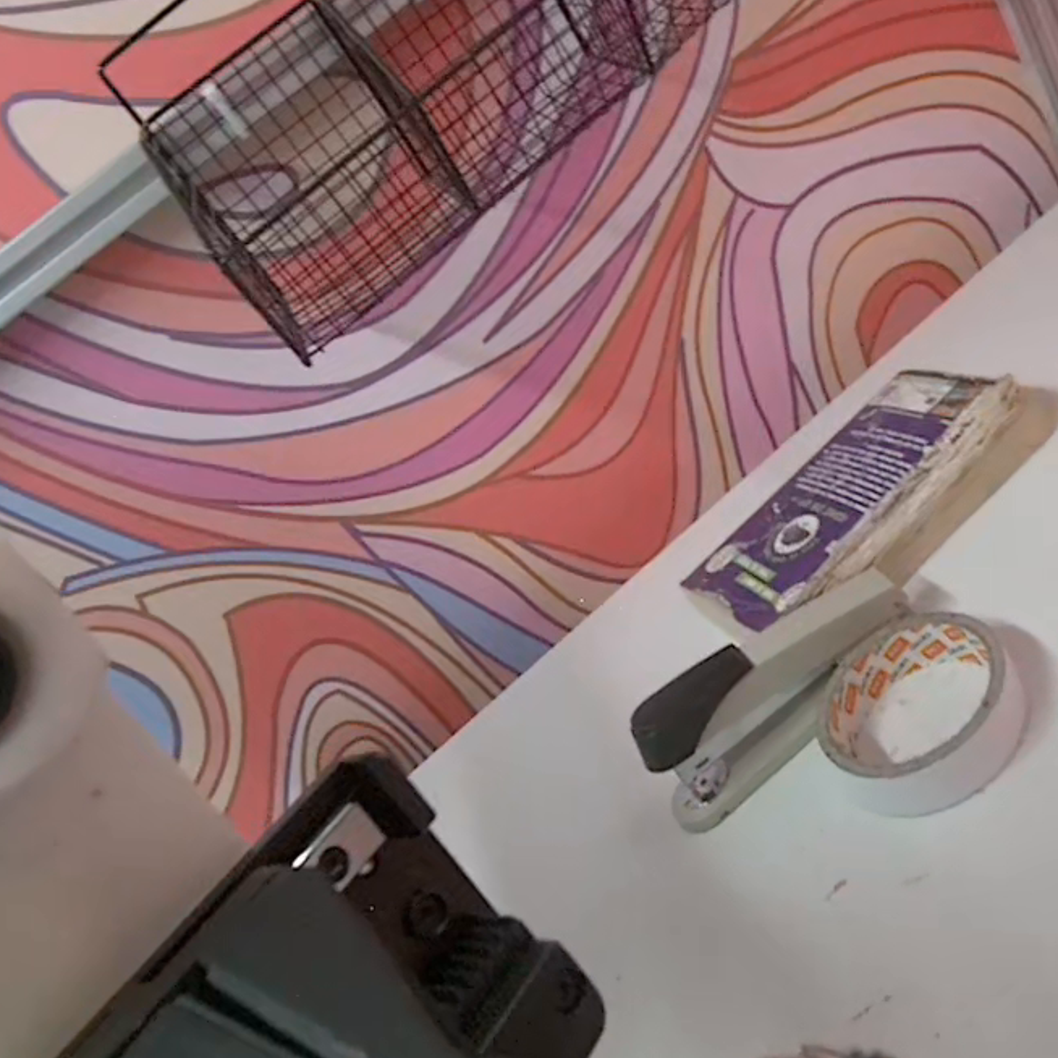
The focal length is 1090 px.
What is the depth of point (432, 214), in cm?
64.6
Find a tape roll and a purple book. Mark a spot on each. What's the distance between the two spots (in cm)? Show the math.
Tape roll: at (921, 728), depth: about 48.5 cm
Purple book: at (888, 458), depth: about 62.0 cm
Offset in the image plane: about 11.8 cm
Depth offset = 62.0 - 48.5 = 13.5 cm
Straight-line distance = sqrt(offset in the image plane^2 + depth offset^2) = sqrt(11.8^2 + 13.5^2) = 17.9 cm
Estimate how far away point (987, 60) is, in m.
0.802
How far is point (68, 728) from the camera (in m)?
0.152
